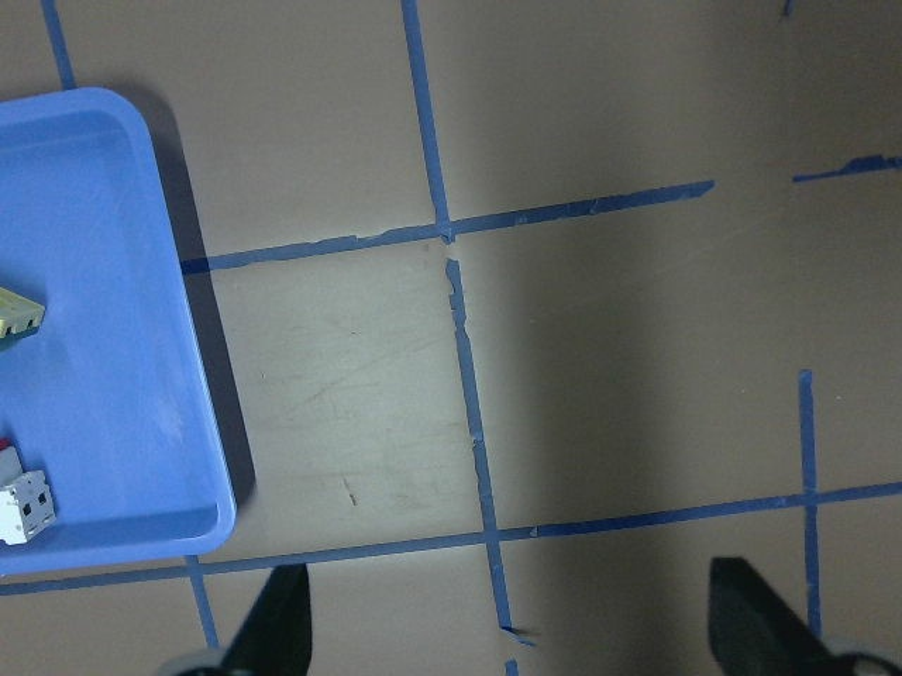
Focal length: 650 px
The Euclidean distance from the gripper fingertips to the blue tray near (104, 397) is 43.3 centimetres.
